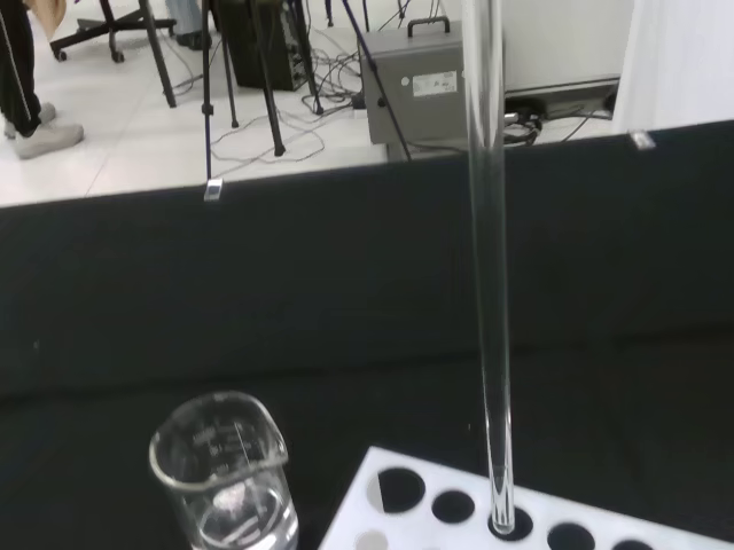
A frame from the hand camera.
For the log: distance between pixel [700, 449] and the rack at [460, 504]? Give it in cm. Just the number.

20.1

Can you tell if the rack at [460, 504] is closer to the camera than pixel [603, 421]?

yes

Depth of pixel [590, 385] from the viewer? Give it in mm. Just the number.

519

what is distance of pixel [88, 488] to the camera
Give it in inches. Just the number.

19.5

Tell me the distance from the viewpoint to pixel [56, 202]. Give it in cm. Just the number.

85.1

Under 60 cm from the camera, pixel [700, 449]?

yes

